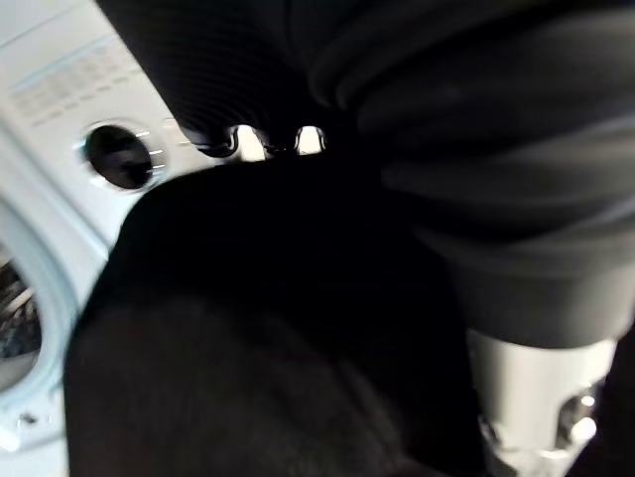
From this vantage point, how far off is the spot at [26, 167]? 24.0 cm
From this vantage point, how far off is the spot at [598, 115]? 4.4 cm
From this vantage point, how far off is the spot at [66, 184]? 25.3 cm
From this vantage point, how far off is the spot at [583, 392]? 6.7 cm
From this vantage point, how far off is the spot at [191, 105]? 8.7 cm
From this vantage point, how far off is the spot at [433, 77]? 4.7 cm
